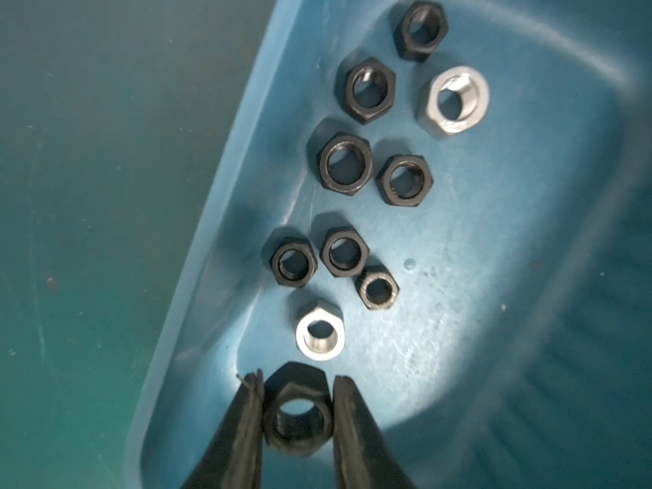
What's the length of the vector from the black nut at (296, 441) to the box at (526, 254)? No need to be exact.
128 mm

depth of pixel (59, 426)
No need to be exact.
152 mm

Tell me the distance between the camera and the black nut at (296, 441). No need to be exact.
86 mm

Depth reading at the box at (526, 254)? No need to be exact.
139 mm

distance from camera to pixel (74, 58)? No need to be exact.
115 mm

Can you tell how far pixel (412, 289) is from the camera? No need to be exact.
141 mm

